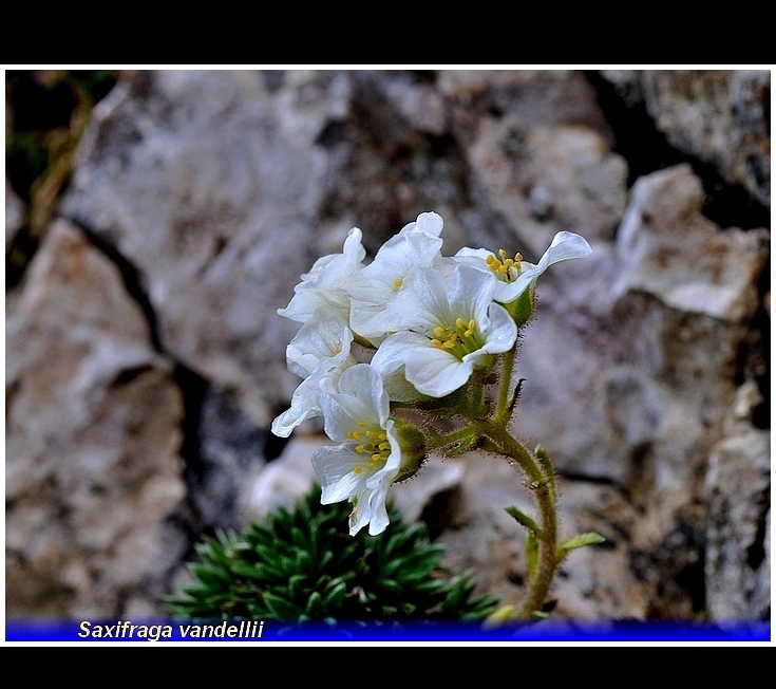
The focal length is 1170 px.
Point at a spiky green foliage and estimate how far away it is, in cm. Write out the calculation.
Location: (325, 573)
Endpoints: (189, 566), (496, 601)
Size in pixels = √((496 - 189)² + (601 - 566)²) = 309 px
Real size ≈ 4.7 cm
Depth = focal length · real size / size in pixels = 1170 · 4.7 / 309 = 17.8 cm
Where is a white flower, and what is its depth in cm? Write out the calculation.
Location: (359, 448)
Endpoints: (355, 366), (372, 535)
Size in pixels = √((372 - 355)² + (535 - 366)²) = 170 px
Real size ≈ 2.0 cm
Depth = focal length · real size / size in pixels = 1170 · 2.0 / 170 = 13.8 cm
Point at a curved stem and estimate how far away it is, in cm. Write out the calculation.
Location: (545, 511)
Endpoints: (500, 425), (541, 609)
Size in pixels = √((541 - 500)² + (609 - 425)²) = 189 px
Real size ≈ 2.4 cm
Depth = focal length · real size / size in pixels = 1170 · 2.4 / 189 = 14.9 cm
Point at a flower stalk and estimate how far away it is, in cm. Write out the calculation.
Location: (421, 374)
Endpoints: (358, 228), (519, 618)
Size in pixels = √((519 - 358)² + (618 - 228)²) = 422 px
Real size ≈ 5.0 cm
Depth = focal length · real size / size in pixels = 1170 · 5.0 / 422 = 13.9 cm
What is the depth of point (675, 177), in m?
0.227
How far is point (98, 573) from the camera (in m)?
0.244
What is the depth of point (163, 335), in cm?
26.3
